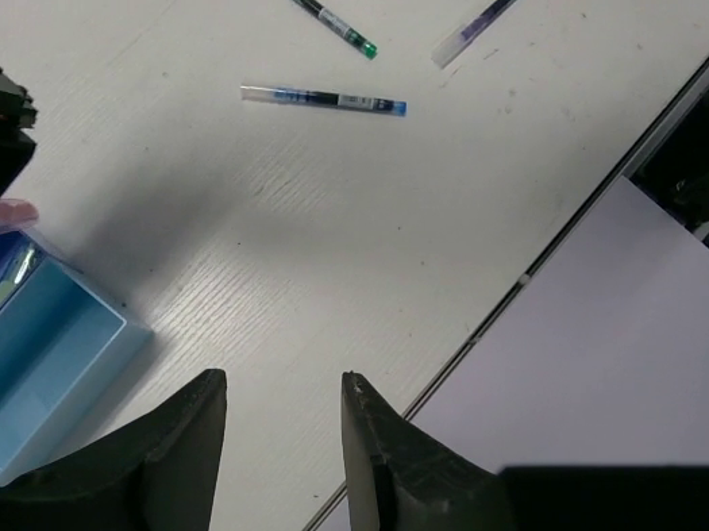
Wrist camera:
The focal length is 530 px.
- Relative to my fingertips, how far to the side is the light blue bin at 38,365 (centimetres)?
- 20.5 centimeters left
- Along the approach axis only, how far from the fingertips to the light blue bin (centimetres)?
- 15.8 centimeters
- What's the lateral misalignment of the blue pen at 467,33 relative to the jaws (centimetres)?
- 15.0 centimeters right
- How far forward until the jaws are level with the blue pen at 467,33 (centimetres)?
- 40.9 centimeters
